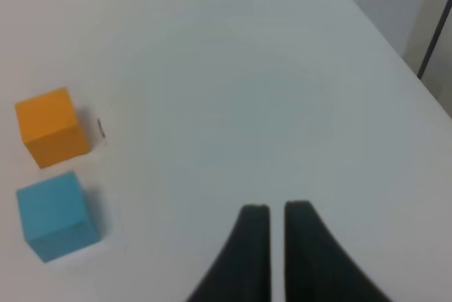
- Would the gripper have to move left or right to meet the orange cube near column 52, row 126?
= left
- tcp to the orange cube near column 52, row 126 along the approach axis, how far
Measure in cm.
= 25.0
